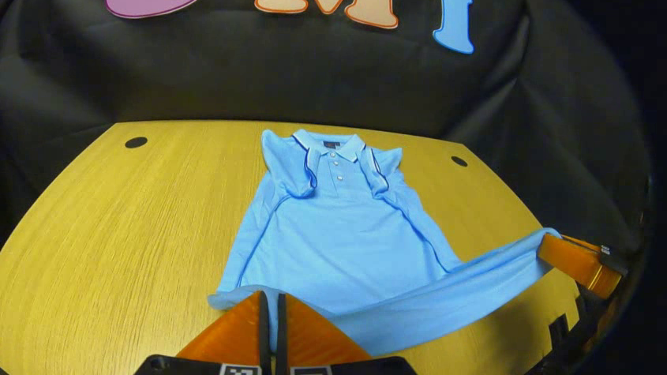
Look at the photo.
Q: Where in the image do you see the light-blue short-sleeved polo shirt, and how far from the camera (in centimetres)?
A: (345, 239), 32.4 centimetres
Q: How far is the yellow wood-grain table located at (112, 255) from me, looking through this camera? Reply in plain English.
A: The depth is 20.6 centimetres.
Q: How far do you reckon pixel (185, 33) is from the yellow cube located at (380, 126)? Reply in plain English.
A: I don't see the yellow cube anywhere in the frame.
